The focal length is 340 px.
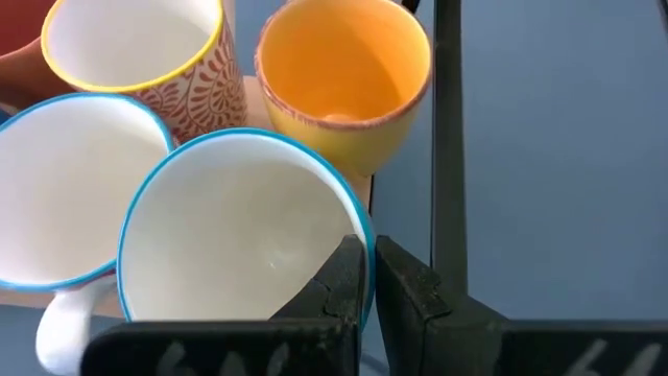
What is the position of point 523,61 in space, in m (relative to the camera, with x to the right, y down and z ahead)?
(0.185, -0.129, 0.333)

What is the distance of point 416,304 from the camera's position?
0.064 meters

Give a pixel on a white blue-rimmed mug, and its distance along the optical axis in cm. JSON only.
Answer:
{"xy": [72, 188], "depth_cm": 13.5}

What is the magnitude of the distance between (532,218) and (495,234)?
1.43 inches

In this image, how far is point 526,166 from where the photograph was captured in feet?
0.966

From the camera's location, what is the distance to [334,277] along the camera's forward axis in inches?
2.98

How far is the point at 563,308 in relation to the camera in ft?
0.837

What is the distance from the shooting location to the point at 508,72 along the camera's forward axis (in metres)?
0.328

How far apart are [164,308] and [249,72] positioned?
262mm

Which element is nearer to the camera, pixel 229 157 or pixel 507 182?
pixel 229 157

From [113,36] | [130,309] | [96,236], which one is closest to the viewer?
[130,309]

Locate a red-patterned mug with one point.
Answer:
(137, 47)

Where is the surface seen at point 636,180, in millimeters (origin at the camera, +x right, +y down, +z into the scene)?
(261, -10, 291)

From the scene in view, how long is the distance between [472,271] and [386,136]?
16.9 cm

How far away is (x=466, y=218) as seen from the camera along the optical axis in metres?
0.275

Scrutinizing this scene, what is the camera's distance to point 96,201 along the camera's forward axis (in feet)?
0.441

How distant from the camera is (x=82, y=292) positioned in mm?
120

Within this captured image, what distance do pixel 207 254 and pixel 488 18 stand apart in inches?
14.43

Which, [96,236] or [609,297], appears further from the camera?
[609,297]
